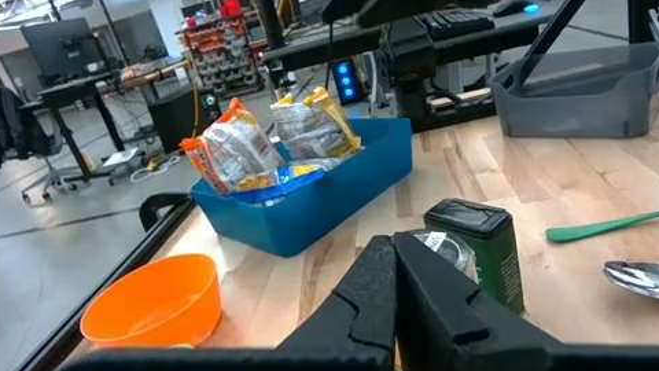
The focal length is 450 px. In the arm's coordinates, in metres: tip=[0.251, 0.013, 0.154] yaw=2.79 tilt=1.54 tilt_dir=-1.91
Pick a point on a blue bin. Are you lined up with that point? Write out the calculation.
Blue bin: pixel (282, 227)
Going straight down, the gripper lands: below the image
Offset right in the image ≈ -0.122 m
Offset up in the image ≈ 0.317 m
Image right, in the arm's axes = (cos(yaw), sin(yaw)) = (cos(2.79), sin(2.79)) = (-0.939, 0.344)
Image up, in the arm's axes = (-sin(yaw), cos(yaw)) = (-0.344, -0.939)
Move = offset right * image right + offset up * image up = -0.122 * (-0.939, 0.344) + 0.317 * (-0.344, -0.939) = (0.006, -0.340) m
New position = tip + move = (0.251, 0.013) + (0.006, -0.340) = (0.257, -0.327) m
Distance to move = sqrt(0.006^2 + (-0.340)^2) = 0.340 m
Lined up (within 0.02 m)? 0.340 >= 0.02, so no
